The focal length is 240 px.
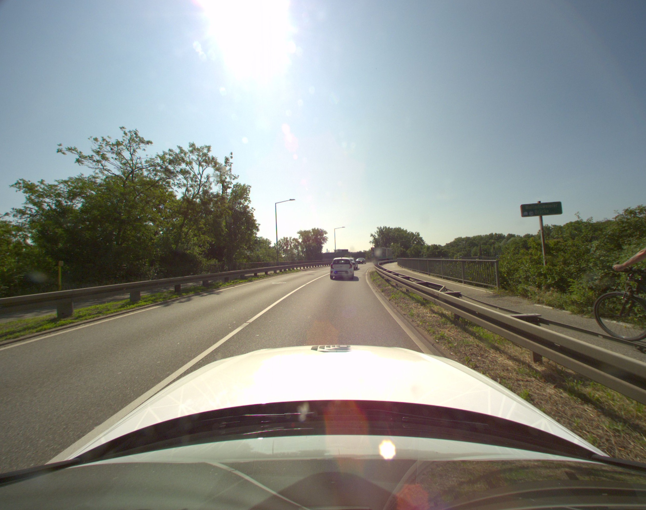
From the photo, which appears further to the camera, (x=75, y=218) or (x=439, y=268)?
(x=439, y=268)

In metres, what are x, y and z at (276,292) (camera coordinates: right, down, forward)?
(-2.21, 1.64, 10.42)

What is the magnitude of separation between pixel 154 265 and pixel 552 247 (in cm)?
1844

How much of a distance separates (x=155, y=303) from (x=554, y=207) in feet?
39.4

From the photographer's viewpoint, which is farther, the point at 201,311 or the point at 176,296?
the point at 176,296

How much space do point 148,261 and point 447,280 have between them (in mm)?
17534

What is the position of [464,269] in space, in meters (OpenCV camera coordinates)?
(5.74, 0.65, 10.15)

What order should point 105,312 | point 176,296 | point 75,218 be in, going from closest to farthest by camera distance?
point 105,312 < point 176,296 < point 75,218

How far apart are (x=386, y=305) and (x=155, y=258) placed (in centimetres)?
1530

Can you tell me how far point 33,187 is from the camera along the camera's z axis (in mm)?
11239

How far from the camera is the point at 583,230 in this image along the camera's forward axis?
20.1 feet

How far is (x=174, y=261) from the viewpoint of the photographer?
16039mm

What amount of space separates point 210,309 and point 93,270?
769 centimetres

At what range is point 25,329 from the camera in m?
4.82

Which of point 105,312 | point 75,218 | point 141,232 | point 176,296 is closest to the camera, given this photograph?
point 105,312

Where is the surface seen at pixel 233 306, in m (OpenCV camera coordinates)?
(-2.84, 1.59, 7.31)

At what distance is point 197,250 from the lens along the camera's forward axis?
1633 centimetres

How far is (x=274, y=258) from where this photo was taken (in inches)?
1200

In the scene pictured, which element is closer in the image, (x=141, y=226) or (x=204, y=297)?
(x=204, y=297)

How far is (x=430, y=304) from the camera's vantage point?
6.28 m

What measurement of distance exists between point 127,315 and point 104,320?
53 cm

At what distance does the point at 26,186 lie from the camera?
445 inches

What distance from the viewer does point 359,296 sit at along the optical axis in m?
9.10
